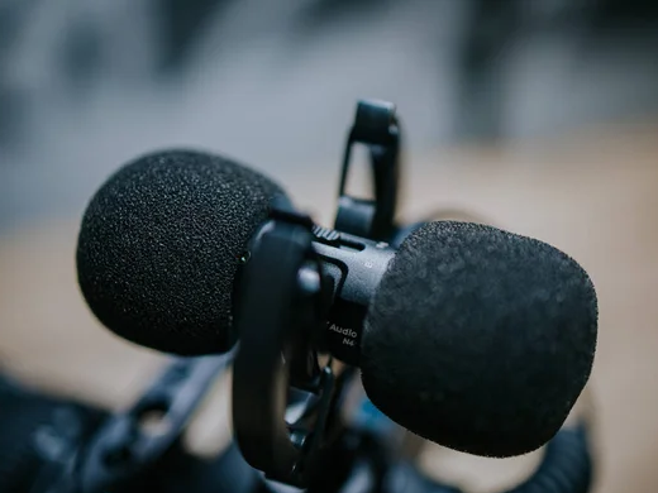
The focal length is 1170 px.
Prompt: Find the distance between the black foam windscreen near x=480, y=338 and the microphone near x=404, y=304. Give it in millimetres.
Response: about 16 mm

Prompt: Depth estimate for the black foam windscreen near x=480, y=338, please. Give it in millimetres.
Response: about 213 mm

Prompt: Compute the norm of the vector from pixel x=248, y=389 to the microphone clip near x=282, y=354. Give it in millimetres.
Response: about 9 mm

